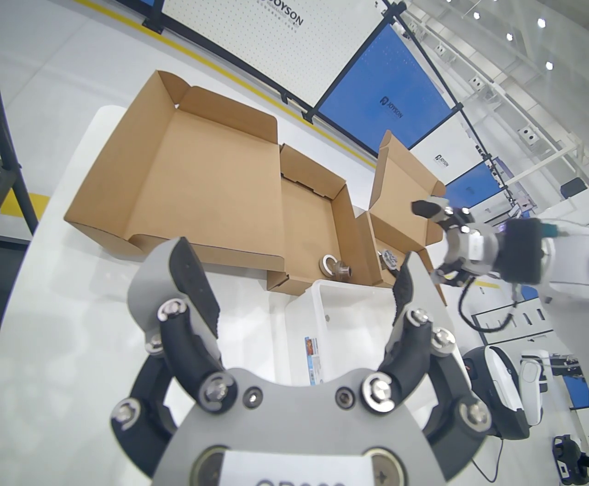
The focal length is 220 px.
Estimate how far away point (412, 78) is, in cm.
214.9
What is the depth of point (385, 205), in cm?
63.8
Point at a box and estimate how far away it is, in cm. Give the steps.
Position in the image: (189, 162)
Edge pixels: (96, 159), (280, 176)
Apparent size = sqrt((280 - 96)**2 + (176 - 159)**2) = 185 px
Real size ~ 28.1 cm
Distance from the camera = focal length * real size / apparent size = 220 * 28.1 / 185 = 33.4 cm
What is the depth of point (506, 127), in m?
3.255
